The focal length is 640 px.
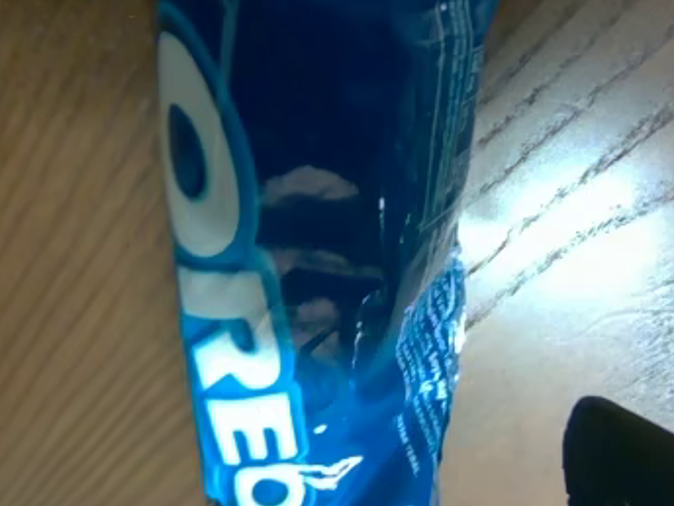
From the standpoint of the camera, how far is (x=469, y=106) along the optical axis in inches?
3.16

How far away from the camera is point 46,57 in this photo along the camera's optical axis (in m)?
0.108

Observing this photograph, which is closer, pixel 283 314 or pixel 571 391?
pixel 283 314

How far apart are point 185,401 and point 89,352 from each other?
0.026m

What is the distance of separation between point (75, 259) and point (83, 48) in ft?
0.154

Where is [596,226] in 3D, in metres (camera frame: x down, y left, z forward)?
(-0.005, -0.047, 0.125)

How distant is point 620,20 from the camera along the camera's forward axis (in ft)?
0.343

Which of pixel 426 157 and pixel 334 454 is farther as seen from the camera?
pixel 334 454

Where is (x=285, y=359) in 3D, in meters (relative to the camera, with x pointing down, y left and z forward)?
(0.015, 0.008, 0.092)

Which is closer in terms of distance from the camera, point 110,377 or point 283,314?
point 283,314

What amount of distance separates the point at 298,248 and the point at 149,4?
0.054 meters

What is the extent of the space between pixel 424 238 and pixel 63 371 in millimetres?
105

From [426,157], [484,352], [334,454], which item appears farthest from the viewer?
[484,352]

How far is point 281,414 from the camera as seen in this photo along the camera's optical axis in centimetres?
9.8

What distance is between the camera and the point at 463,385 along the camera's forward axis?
147 mm

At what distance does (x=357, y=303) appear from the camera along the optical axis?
87 mm

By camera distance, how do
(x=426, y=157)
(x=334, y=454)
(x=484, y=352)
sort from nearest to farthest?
1. (x=426, y=157)
2. (x=334, y=454)
3. (x=484, y=352)

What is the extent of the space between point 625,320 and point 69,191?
0.376 ft

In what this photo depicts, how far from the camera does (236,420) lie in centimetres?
10.1

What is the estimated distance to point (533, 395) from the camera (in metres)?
0.148

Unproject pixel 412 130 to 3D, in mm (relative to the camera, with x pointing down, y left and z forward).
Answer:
(-14, -8, 74)

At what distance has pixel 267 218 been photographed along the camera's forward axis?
7.9 cm

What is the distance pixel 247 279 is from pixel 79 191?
2.26 inches
